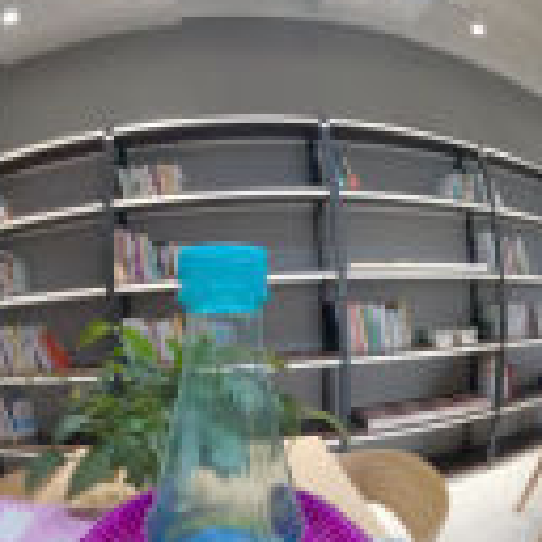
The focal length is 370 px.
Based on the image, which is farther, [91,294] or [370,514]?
[91,294]

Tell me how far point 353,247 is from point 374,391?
2.754ft

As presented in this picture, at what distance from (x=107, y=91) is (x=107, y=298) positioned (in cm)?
141.1

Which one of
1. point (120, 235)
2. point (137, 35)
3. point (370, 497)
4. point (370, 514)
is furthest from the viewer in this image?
point (137, 35)

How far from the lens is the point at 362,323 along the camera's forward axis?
74.12 inches

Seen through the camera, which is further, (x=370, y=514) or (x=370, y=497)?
(x=370, y=497)

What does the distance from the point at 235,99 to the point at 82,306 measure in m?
1.530

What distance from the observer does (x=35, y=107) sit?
76.09 inches

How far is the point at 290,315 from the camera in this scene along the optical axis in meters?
2.026

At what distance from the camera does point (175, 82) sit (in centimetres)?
207.6

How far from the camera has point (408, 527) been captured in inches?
25.42

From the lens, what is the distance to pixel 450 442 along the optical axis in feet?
6.828

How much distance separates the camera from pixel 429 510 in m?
0.617

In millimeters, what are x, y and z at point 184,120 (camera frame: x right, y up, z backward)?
(-406, 780, -1737)

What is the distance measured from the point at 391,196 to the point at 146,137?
51.46 inches

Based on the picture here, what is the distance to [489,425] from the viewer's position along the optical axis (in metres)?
2.125

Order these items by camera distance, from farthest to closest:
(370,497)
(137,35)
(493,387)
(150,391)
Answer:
(137,35) → (493,387) → (370,497) → (150,391)

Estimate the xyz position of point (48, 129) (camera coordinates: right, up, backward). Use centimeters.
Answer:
(-135.1, 99.1, -193.6)

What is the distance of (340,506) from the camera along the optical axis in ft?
1.846

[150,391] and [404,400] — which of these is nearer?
[150,391]

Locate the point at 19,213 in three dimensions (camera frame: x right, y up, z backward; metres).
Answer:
(-1.469, 0.417, -1.831)

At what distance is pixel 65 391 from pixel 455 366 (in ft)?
7.923

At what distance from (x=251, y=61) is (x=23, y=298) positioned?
1.980 metres
